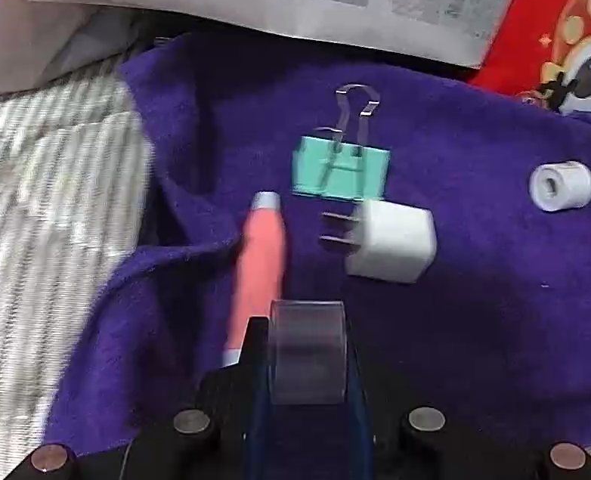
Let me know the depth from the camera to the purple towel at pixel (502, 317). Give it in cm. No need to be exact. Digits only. 20
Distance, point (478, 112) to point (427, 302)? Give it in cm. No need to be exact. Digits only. 14
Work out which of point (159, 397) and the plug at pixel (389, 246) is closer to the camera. point (159, 397)
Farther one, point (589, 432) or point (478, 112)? point (478, 112)
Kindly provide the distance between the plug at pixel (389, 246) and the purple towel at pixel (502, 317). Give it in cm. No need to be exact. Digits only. 7
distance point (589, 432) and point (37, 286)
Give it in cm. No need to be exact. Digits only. 25
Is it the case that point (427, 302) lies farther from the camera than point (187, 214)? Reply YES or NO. YES
